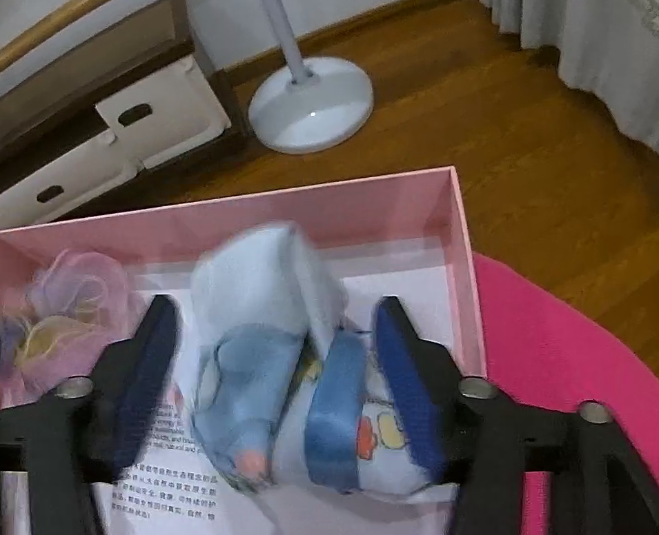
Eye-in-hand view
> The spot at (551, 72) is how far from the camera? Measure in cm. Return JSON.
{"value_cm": 113}
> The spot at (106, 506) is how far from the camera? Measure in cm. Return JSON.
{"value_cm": 18}
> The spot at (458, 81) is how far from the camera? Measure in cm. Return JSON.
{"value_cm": 119}
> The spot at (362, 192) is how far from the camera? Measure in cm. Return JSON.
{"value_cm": 18}
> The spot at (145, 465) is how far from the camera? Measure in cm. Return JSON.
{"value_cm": 19}
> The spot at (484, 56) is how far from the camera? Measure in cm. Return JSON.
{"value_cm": 121}
